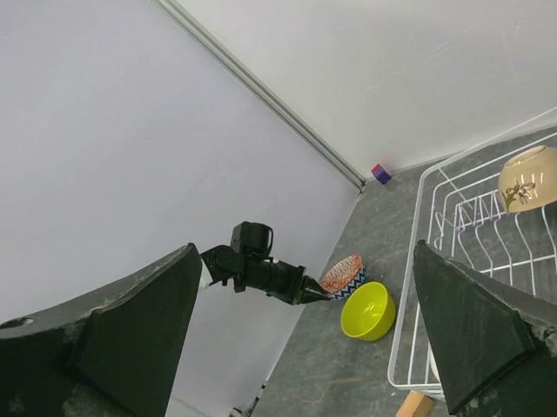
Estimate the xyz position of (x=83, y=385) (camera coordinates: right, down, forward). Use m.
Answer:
(-0.038, 0.034, 0.076)

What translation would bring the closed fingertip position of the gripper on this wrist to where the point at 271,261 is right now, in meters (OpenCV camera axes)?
(-0.024, 0.087, 0.599)

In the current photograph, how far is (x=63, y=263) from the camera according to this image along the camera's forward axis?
0.797 meters

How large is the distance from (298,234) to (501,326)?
3.223 feet

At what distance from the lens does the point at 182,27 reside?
98.0 cm

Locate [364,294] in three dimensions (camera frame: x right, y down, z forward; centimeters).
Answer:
(17.0, 17.1, 73.1)

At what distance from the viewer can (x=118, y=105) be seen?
886 millimetres

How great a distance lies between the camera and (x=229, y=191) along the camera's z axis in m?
0.980

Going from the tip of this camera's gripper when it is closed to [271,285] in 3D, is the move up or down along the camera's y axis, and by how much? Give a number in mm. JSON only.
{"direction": "down", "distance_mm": 129}

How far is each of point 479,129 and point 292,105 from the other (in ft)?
1.629

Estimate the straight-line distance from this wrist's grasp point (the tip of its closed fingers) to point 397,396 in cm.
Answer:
53.2

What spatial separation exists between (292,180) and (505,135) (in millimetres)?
546

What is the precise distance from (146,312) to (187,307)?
3.4 cm

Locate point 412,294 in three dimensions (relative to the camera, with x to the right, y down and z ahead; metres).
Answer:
(0.249, 0.160, 0.675)

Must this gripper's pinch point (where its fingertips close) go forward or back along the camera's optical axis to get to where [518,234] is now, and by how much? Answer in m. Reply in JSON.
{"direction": "forward", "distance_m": 0.424}

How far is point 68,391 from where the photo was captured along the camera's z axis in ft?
0.235

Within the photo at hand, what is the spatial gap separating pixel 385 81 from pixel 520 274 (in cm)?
49.5

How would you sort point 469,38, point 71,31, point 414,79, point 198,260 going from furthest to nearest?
1. point 71,31
2. point 414,79
3. point 469,38
4. point 198,260

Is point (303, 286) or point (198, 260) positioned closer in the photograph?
point (198, 260)

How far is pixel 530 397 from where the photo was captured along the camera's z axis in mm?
67

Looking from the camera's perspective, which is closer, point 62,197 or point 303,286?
point 303,286

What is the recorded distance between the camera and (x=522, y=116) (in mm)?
705

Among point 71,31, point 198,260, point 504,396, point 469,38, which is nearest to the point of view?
point 504,396

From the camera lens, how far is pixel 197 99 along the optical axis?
97.4 cm

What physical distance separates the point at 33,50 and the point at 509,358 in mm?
1002

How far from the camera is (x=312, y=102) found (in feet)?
3.295

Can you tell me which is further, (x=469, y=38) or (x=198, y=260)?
(x=469, y=38)
